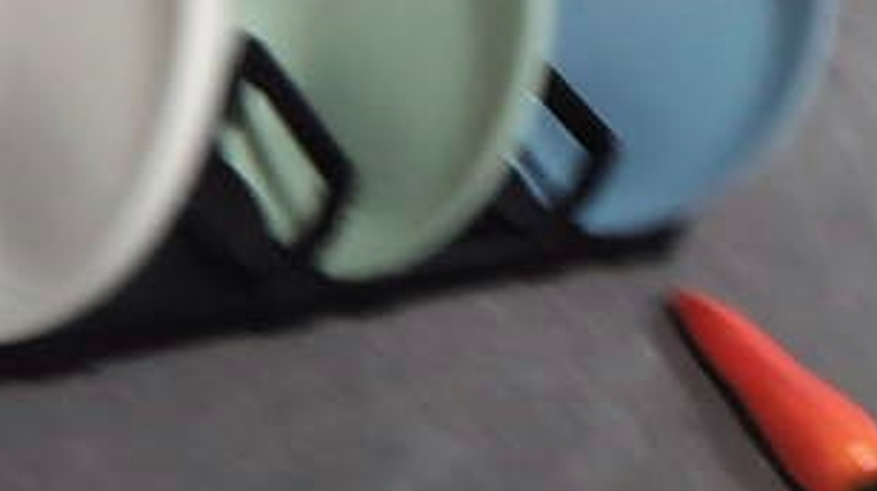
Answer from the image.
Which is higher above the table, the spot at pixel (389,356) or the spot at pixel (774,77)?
spot at pixel (774,77)

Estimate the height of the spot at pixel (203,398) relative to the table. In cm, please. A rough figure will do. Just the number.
0

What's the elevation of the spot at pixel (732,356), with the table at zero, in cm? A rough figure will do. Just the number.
2

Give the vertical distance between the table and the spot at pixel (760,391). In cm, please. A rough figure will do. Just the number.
2

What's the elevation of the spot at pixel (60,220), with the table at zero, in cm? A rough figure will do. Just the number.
6

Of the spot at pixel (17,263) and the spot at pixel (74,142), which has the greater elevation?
spot at pixel (74,142)

